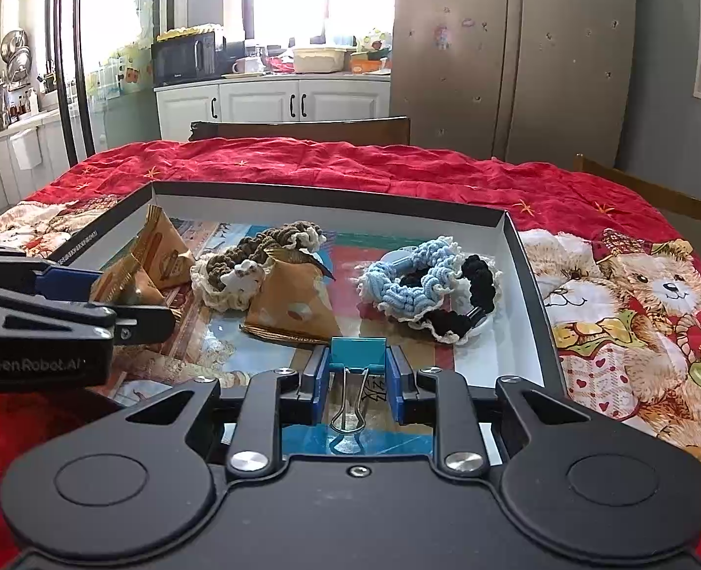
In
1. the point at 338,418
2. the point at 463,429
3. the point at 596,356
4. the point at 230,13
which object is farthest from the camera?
the point at 230,13

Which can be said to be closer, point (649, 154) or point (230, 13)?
point (649, 154)

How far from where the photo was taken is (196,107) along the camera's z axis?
5.530 ft

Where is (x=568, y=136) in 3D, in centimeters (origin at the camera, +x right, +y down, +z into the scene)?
(79.4, -53.4, 108.4)

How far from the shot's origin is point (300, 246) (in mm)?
195

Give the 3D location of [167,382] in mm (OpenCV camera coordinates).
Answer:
(-94, 51, 168)

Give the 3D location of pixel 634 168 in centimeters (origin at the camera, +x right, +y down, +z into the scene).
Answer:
(106.5, -42.3, 101.4)

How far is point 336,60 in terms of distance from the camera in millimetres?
1581

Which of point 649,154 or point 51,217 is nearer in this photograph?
point 51,217

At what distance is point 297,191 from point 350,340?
177 mm

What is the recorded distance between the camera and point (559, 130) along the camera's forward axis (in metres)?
1.08

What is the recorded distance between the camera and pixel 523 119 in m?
1.10

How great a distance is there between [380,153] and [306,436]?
0.40 meters

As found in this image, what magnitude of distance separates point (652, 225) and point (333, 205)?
376 millimetres

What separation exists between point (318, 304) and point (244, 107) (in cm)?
179.2

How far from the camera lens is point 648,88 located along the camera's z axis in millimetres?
848

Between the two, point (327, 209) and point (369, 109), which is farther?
point (369, 109)

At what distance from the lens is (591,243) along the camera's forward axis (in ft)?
0.93

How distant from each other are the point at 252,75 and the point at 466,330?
5.971ft

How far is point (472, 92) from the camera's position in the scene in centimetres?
109.6

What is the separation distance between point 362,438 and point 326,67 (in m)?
1.84

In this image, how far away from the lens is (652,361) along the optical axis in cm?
17.4

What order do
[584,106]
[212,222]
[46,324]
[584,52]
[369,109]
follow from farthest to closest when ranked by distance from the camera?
[369,109], [584,106], [584,52], [212,222], [46,324]
